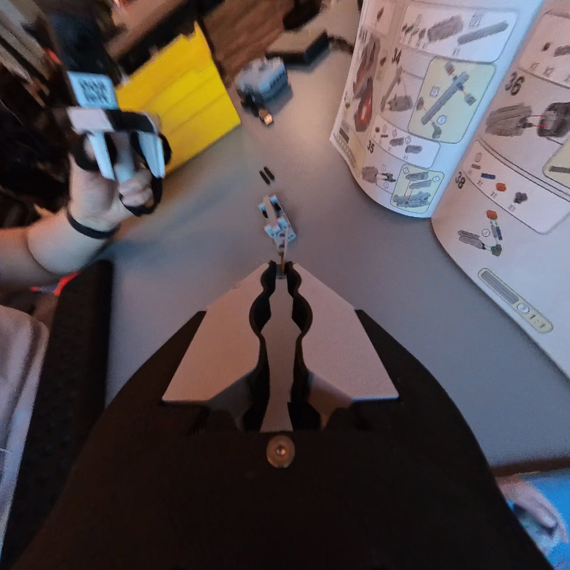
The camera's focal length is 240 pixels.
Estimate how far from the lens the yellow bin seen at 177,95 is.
36.4 cm
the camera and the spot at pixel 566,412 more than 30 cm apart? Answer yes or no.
no
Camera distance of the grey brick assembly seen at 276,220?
24.9 cm
